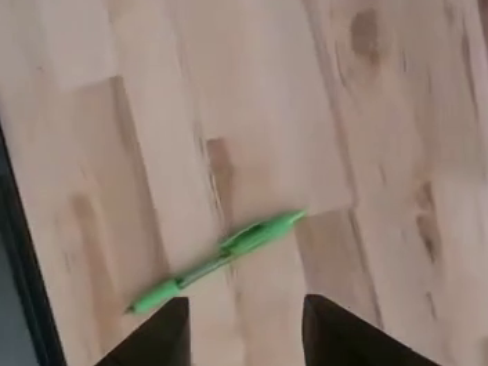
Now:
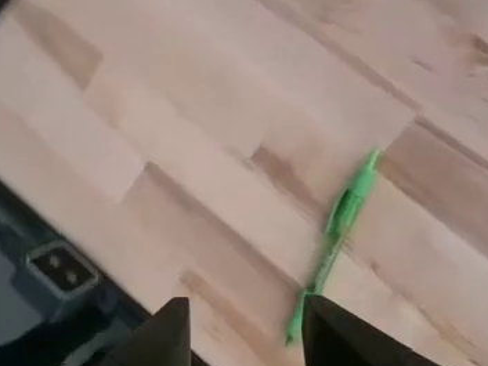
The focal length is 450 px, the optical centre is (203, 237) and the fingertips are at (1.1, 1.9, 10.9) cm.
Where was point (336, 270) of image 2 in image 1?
[208, 279]
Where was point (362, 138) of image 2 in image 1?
[301, 193]
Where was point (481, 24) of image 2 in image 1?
[439, 177]
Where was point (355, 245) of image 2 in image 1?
[237, 270]
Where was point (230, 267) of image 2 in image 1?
[124, 218]
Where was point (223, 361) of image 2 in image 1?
[60, 288]
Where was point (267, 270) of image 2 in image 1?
[153, 242]
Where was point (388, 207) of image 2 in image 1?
[281, 258]
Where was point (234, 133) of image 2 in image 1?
[209, 111]
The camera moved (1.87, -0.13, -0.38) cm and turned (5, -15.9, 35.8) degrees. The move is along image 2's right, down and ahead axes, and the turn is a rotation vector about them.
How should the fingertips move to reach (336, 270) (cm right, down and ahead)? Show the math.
Match in image 1: (208, 279)
Lens distortion: small
Corrected for the turn = (208, 279) rotated by (-5, 15.9, -35.8) degrees = (367, 269)
Shift in x = 367 - 336 = 31 px
Pixels from centre = 367 - 203 = 164 px
Depth = (focal length × move right - pixels from centre × move ahead) / shift = (450 × 1.87 - 164 × (-0.38)) / 31 = (841.5 - (-62.32)) / 31 = 903.82 / 31 = 29.2 cm
Right of the camera = (x - centre x) × depth / focal length = (336 - 203) × 29.2 / 450 = 8.6 cm
Down from the camera = (y - centre y) × depth / focal length = (270 - 237) × 29.2 / 450 = 2.1 cm
From the fingertips = (right, down, depth) - fingertips = (8.6, 2.1, 29.2) - (1.1, 1.9, 10.9) = (7.5, 0.2, 18.3) cm
Would the fingertips close on that exact spot? no
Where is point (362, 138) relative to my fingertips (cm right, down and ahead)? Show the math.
Match in image 1: (301, 193)
Lens distortion: small
Corrected for the turn = (301, 193) rotated by (-5, 15.9, -35.8) degrees = (396, 135)
Shift in x = 396 - 362 = 34 px
Pixels from centre = 396 - 203 = 193 px
Depth = (focal length × move right - pixels from centre × move ahead) / shift = (450 × 1.87 - 193 × (-0.38)) / 34 = (841.5 - (-73.34)) / 34 = 914.84 / 34 = 26.9 cm
Right of the camera = (x - centre x) × depth / focal length = (362 - 203) × 26.9 / 450 = 9.5 cm
Down from the camera = (y - centre y) × depth / focal length = (138 - 237) × 26.9 / 450 = -5.9 cm
From the fingertips = (right, down, depth) - fingertips = (9.5, -5.9, 26.9) - (1.1, 1.9, 10.9) = (8.4, -7.8, 16.0) cm
Would the fingertips close on that exact spot? no
